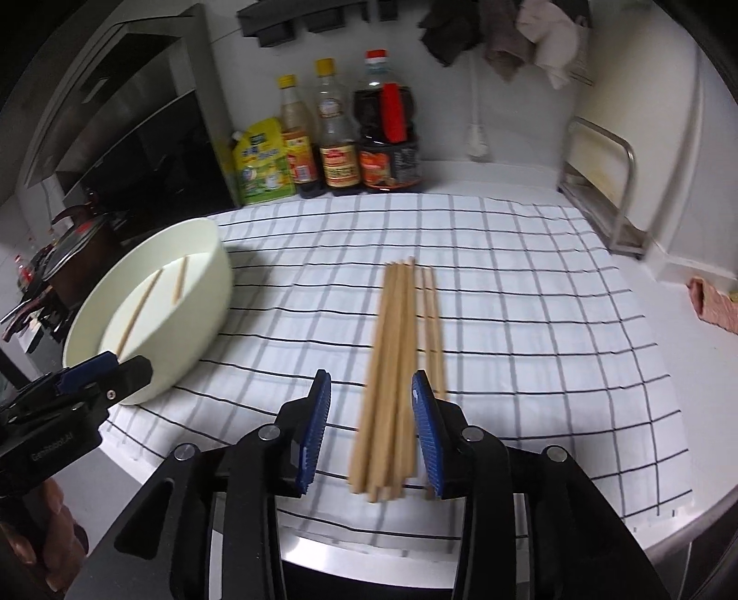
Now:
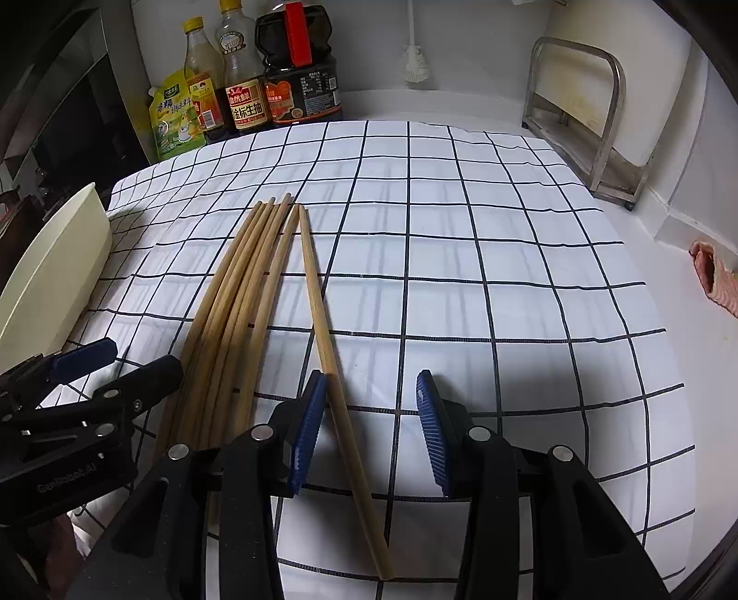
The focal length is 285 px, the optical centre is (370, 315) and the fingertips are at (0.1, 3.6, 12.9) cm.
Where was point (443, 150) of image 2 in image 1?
[510, 224]
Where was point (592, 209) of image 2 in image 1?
[611, 267]
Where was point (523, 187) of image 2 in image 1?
[565, 253]
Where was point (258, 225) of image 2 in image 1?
[396, 280]
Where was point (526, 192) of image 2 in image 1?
[567, 258]
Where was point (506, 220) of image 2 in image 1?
[557, 281]
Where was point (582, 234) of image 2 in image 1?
[604, 288]
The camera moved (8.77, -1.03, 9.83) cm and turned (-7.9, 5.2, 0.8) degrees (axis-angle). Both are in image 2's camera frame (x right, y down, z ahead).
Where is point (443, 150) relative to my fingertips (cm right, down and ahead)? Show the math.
Same point in image 1: (510, 224)
Lens distortion: too large to triangulate
Depth ≈ 24.8 cm
Right of the camera ≈ 7.5 cm
Down from the camera ≈ -16.8 cm
From the fingertips = (right, down, depth) - fingertips = (7.5, -16.8, 24.8) - (0.1, 3.6, 12.9) = (7.4, -20.4, 11.9) cm
Between the fingers? no
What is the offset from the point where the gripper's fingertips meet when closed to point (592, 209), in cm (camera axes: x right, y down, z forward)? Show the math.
Same point in image 1: (611, 267)
Lens distortion: too large to triangulate
Depth ≈ 17.4 cm
Right of the camera ≈ 18.9 cm
Down from the camera ≈ -9.0 cm
From the fingertips = (right, down, depth) - fingertips = (18.9, -9.0, 17.4) - (0.1, 3.6, 12.9) = (18.8, -12.6, 4.5) cm
Between the fingers? no
